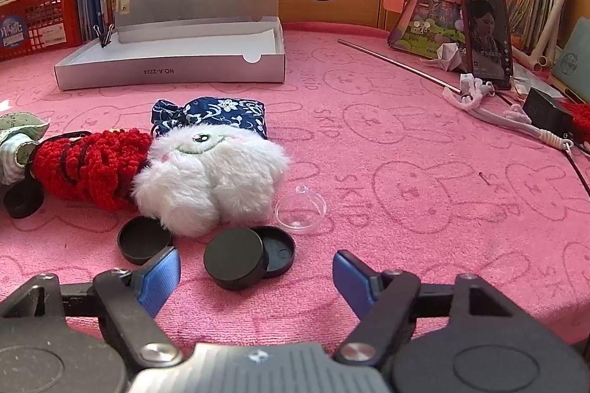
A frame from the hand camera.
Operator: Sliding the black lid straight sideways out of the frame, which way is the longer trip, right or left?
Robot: Right
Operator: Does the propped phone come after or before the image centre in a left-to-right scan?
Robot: After
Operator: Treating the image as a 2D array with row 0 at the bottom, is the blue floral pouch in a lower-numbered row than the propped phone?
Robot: Yes
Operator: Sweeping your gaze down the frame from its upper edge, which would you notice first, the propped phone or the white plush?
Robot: The propped phone
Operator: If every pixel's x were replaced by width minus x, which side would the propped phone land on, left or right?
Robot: Left
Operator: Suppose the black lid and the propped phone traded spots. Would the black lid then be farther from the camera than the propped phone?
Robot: Yes
